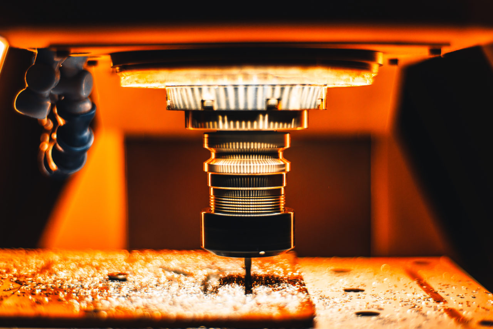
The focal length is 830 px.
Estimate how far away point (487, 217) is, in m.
0.528
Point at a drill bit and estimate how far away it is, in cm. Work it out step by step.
Pixel: (248, 276)
Edge pixels: (247, 294), (248, 258)
Apparent span = √((248 - 247)² + (294 - 258)²) = 36 px
Physical span ≈ 1.9 cm
Distance = focal length · physical span / apparent span = 830 · 1.9 / 36 = 43.8 cm
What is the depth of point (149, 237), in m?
0.600
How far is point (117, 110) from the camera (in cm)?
58.3
